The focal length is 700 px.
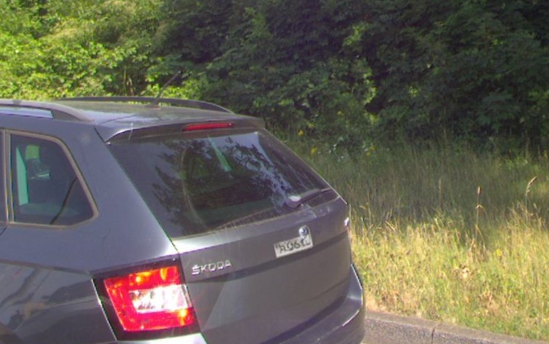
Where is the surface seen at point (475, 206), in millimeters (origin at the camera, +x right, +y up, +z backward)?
(2092, -339, -7263)

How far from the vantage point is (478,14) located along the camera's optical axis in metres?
11.1

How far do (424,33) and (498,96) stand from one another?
8.21 ft

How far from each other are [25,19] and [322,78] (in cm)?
1213

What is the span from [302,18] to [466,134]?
3269 millimetres

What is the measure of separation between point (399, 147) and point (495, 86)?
1.66 metres

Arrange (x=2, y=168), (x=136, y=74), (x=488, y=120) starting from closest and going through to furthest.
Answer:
(x=2, y=168) → (x=488, y=120) → (x=136, y=74)

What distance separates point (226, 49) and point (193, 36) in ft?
3.11

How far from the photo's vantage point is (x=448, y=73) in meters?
10.2

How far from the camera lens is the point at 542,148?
9817mm

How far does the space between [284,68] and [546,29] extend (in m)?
4.59

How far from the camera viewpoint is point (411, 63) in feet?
37.1

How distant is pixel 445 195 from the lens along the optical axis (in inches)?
309

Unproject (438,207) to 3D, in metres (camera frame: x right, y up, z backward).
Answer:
(1.69, -0.34, -7.20)

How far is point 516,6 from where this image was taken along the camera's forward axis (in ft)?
35.5

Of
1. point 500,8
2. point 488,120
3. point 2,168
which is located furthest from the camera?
point 500,8

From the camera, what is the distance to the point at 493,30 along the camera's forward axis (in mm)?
9576

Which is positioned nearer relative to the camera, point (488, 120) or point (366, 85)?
point (488, 120)

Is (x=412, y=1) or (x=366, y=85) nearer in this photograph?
(x=366, y=85)

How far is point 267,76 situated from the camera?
11114 millimetres

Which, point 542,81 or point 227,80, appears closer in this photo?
point 542,81

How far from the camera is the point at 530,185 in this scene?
753cm

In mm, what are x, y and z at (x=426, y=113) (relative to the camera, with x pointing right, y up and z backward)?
(2256, 828, -10256)
